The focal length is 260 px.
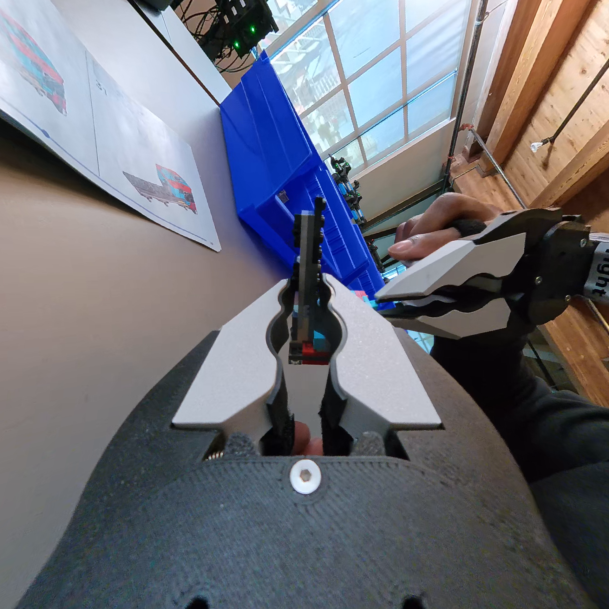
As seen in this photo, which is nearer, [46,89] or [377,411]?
[377,411]

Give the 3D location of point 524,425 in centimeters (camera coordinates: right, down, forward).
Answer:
(26.5, 14.6, 30.7)

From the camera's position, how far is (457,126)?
364.2 cm

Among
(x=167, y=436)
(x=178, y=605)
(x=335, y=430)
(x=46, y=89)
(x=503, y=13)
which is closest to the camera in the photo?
(x=178, y=605)

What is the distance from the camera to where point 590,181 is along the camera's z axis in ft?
9.577

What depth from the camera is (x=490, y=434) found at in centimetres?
6.1

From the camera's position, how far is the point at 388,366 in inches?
3.12

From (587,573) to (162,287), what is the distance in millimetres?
353

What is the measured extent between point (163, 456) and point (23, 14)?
0.220m

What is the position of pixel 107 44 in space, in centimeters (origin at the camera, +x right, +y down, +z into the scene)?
(-16.2, -21.3, 20.9)

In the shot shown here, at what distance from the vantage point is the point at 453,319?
16.2 centimetres

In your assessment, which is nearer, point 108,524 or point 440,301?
point 108,524

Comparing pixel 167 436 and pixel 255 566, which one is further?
pixel 167 436

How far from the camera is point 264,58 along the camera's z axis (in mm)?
374

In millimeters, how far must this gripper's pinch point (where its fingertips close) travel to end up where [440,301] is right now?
95

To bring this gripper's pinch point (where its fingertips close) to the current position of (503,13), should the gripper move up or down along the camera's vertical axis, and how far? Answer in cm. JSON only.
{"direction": "up", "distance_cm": 304.3}

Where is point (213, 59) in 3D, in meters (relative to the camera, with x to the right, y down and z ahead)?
(-0.451, -1.217, 1.267)

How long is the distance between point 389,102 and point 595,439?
4.210 metres

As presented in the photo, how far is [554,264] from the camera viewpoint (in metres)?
0.172

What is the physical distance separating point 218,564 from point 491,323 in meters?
0.197

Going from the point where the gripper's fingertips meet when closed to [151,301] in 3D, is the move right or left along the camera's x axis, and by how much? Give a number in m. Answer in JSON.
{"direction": "left", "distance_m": 0.085}

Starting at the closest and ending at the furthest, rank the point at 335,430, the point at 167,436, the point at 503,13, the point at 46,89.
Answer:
1. the point at 167,436
2. the point at 46,89
3. the point at 335,430
4. the point at 503,13

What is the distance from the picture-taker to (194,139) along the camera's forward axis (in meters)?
0.280

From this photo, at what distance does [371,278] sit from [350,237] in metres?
0.219

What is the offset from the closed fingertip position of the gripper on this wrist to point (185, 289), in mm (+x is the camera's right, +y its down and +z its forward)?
(-79, 6, 16)

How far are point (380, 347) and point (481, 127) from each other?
5461 mm

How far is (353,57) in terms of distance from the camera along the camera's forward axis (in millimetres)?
2681
